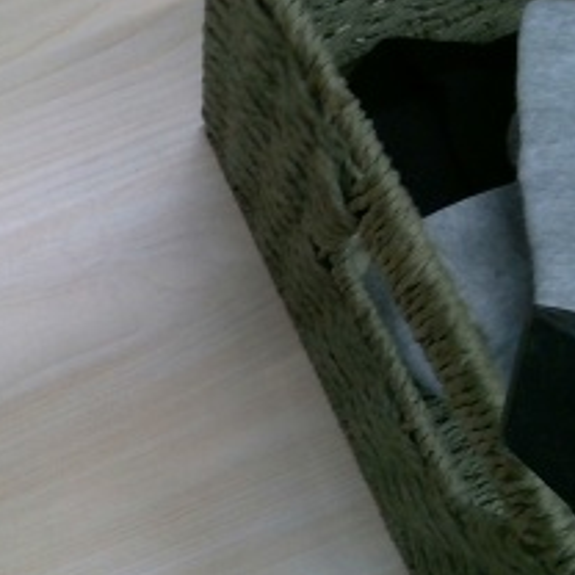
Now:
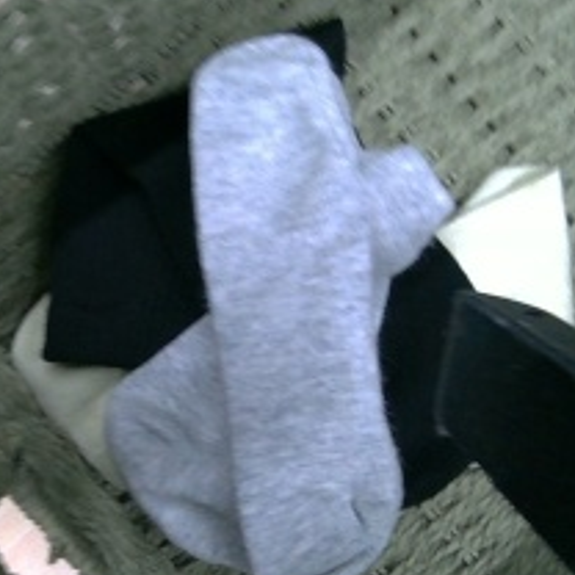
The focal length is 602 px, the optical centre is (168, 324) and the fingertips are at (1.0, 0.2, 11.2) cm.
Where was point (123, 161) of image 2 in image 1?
[426, 70]
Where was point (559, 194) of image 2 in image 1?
out of view
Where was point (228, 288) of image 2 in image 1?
[540, 148]
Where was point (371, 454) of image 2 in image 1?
out of view
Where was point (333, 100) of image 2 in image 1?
out of view
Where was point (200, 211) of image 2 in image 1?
[522, 92]
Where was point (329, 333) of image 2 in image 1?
out of view
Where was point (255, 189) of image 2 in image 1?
[571, 86]
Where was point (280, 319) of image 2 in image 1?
out of view
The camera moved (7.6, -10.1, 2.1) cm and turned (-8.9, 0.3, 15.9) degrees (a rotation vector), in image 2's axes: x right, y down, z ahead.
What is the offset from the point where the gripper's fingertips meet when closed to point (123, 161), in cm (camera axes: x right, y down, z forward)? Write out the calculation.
Same point in image 1: (426, 70)
Lens distortion: small
Without the rotation = (426, 70) rotated by (8.9, -0.3, -15.9) degrees = (346, -116)
Parallax in y = -116 − 161 = -277 px
Pixels from centre = -116 − 324 = -440 px
Depth = (focal length × move down − pixels from centre × move ahead) ÷ parallax = (602 × (-10.1) − (-440) × 2.1) ÷ (-277) = (-6080.2 − (-924)) ÷ (-277) = -5156.2 ÷ (-277) = 18.6 cm
Right of the camera = (x − centre x) × depth ÷ focal length = (123 − 168) × 18.6 ÷ 602 = -1.4 cm
Down from the camera = (y − centre y) × depth ÷ focal length = (161 − 324) × 18.6 ÷ 602 = -5.0 cm
From the fingertips = (right, down, depth) − fingertips = (-1.4, -5.0, 18.6) − (1.0, 0.2, 11.2) = (-2.4, -5.2, 7.4) cm
Is that point where the fingertips would close? no
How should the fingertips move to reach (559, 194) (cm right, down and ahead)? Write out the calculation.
Same point in image 1: out of view, so can't triangulate
Depth by eye ≈ 18.9 cm
Right of the camera = (x − centre x) × depth ÷ focal length = (559 − 168) × 18.9 ÷ 602 = 12.3 cm
Down from the camera = (y − centre y) × depth ÷ focal length = (194 − 324) × 18.9 ÷ 602 = -4.1 cm
From the fingertips = (right, down, depth) − fingertips = (12.3, -4.1, 18.9) − (1.0, 0.2, 11.2) = (11.3, -4.3, 7.7) cm
Is that point where the fingertips would close? no
